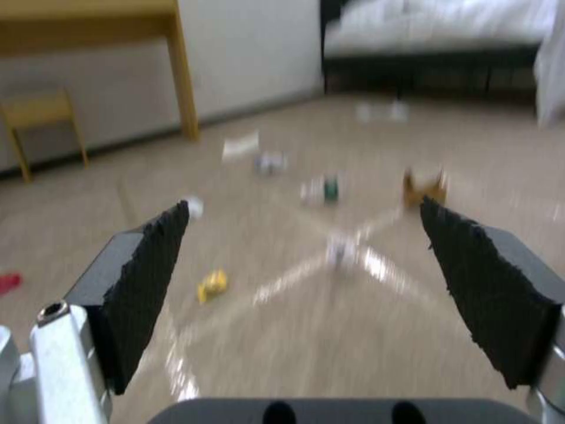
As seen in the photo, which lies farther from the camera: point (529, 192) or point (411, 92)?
Point (411, 92)

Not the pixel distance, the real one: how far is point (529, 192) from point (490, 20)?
1.18 m

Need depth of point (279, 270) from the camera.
0.84 m

